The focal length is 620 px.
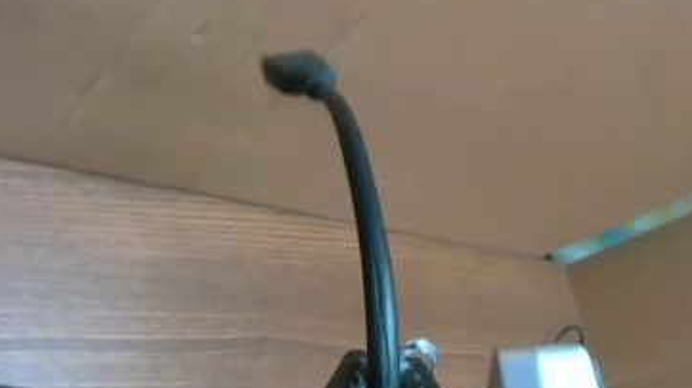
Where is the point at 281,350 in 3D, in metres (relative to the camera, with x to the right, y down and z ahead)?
(-0.067, 0.167, 0.681)

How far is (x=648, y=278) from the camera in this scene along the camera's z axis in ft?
3.30

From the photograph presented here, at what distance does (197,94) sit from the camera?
1.804 feet

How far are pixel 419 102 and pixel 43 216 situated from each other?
36.4 centimetres

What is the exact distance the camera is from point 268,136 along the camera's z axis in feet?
2.05

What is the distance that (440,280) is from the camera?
0.89m

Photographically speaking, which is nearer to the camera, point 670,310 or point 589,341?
point 670,310

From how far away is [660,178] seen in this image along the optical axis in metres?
0.85

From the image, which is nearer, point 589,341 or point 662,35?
point 662,35

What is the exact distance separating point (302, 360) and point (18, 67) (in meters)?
0.40

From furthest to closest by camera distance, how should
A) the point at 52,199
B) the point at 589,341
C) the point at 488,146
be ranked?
the point at 589,341
the point at 488,146
the point at 52,199

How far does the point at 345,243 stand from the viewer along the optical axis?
2.646 ft

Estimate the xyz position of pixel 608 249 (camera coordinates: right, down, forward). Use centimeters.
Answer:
(46.6, 9.8, 107.4)

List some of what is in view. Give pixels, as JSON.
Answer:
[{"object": "thin black cable", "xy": [362, 222]}, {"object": "small plug", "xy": [295, 71]}]

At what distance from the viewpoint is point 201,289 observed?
652 millimetres

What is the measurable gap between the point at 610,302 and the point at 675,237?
0.16 metres

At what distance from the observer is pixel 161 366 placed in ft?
1.95

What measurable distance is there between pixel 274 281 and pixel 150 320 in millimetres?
151
